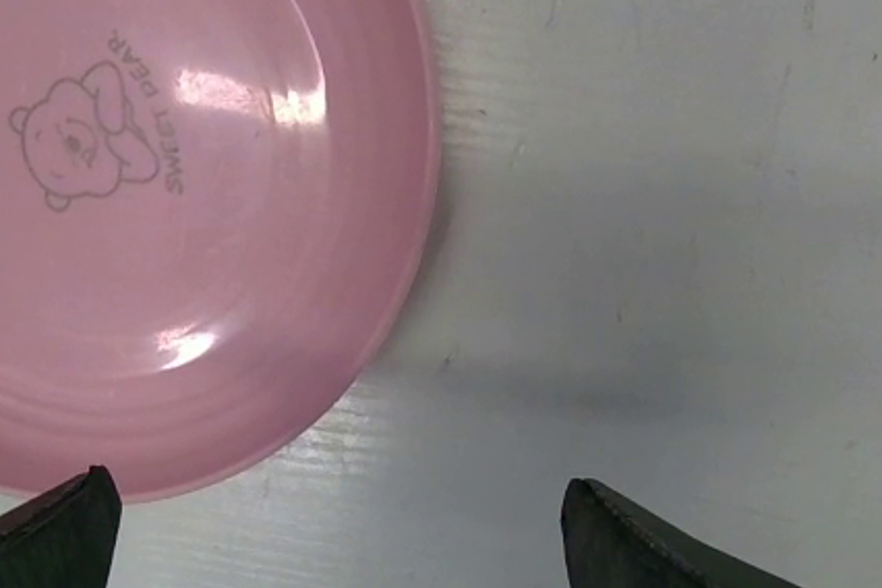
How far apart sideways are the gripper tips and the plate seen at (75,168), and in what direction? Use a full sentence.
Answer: Compared with the fingertips, the plate seen at (75,168) sits off to the side by 8.1 cm to the left.
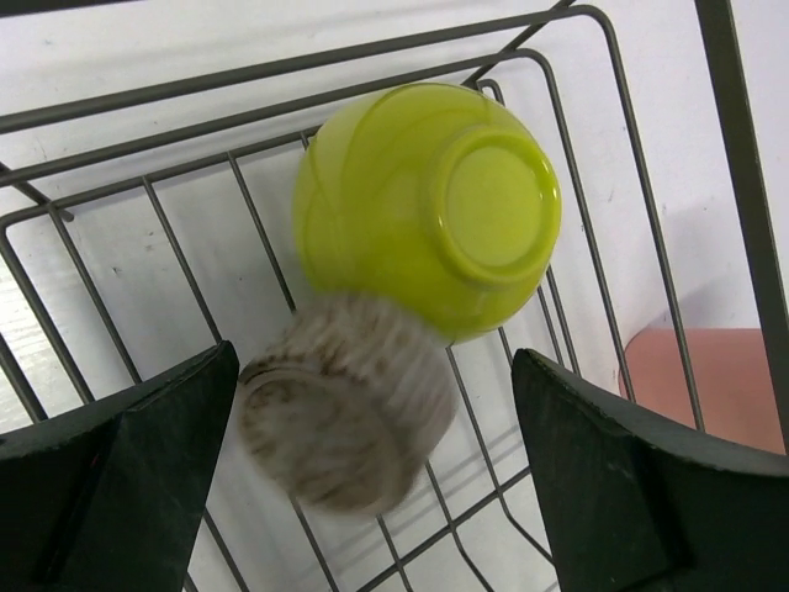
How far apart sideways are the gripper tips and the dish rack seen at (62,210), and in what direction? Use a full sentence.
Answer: Compared with the fingertips, the dish rack seen at (62,210) sits off to the side by 11.2 cm to the left.
